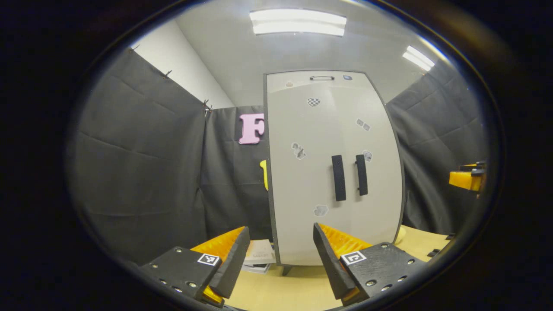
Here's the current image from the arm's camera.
Query: The surface at <223, 251> or the surface at <239, 231>: which one is farther away from the camera?
Result: the surface at <239, 231>
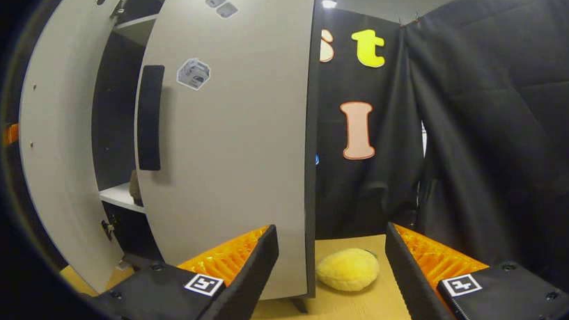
Query: The surface at <201, 94> or the surface at <383, 190>: which one is farther away from the camera?
Result: the surface at <383, 190>
